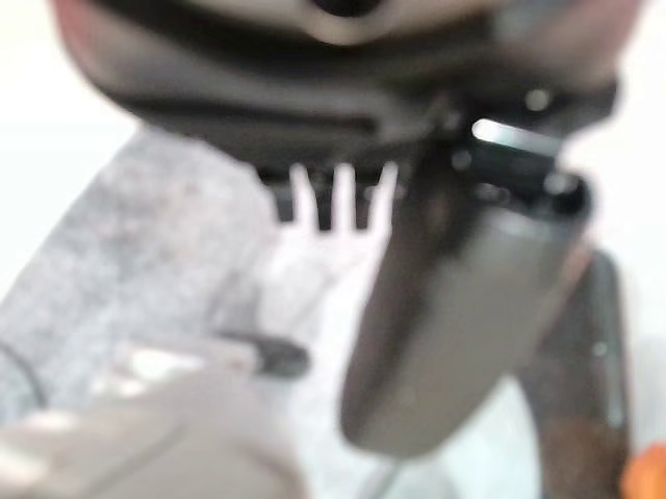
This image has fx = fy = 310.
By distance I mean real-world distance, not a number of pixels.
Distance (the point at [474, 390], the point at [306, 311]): 53.2 centimetres
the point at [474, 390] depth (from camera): 6.0 centimetres
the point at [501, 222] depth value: 4.0 centimetres
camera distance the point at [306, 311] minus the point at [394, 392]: 50.8 centimetres
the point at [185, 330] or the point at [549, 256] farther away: The point at [185, 330]
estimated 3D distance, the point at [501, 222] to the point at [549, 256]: 0.8 centimetres
